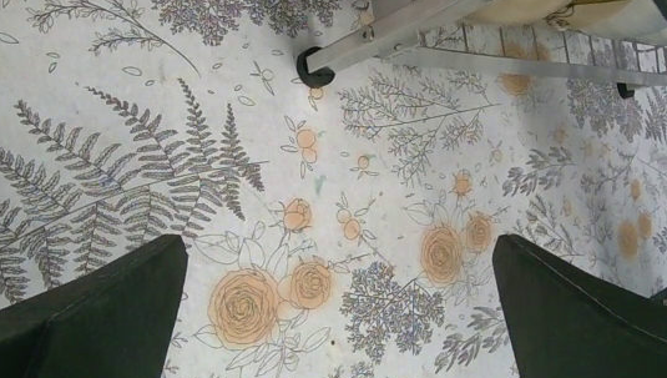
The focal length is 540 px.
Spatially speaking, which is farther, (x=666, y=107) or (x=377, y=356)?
(x=666, y=107)

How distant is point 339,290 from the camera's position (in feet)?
1.028

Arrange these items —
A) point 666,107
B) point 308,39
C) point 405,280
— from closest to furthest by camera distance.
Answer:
point 308,39 < point 405,280 < point 666,107

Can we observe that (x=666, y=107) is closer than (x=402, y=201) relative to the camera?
No

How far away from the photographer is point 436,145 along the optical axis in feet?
1.212

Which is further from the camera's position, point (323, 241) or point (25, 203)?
point (323, 241)

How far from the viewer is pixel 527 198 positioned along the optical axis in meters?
0.424

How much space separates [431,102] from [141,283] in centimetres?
28.6

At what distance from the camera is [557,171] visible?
0.452m

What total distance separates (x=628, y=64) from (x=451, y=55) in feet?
0.908

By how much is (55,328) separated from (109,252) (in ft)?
0.555

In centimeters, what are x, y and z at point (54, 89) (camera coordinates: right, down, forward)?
(-12.1, -4.4, 23.5)

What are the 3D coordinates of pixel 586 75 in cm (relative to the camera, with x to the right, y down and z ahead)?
(23.6, -10.6, 48.6)

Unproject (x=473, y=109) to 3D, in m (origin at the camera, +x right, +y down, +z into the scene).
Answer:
(0.104, -0.060, 0.395)

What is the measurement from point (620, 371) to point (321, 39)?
270 millimetres

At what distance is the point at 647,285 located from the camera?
20.79 inches

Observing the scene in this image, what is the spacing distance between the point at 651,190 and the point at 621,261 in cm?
10.3

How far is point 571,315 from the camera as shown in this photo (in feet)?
0.321

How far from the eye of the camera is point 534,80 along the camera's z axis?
443 mm

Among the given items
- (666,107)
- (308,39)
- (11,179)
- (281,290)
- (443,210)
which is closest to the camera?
(11,179)

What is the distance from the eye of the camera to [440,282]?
0.361 meters

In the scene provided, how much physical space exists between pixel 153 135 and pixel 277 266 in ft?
0.305

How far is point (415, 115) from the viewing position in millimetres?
360
